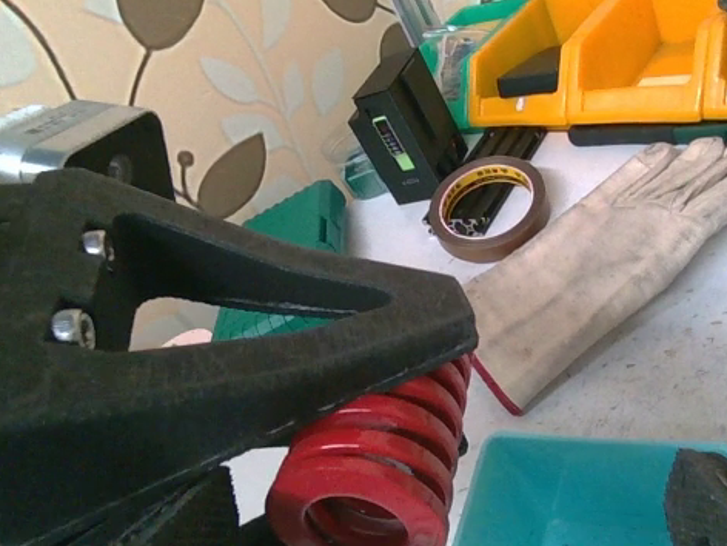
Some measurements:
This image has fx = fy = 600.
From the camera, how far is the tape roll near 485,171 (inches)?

about 20.3 inches

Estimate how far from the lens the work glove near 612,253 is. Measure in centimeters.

about 38.9 centimeters

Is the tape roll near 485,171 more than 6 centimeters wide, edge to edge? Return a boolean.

true

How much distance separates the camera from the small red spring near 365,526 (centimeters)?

about 10.4 centimeters

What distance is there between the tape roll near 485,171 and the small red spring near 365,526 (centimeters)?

about 43.7 centimeters

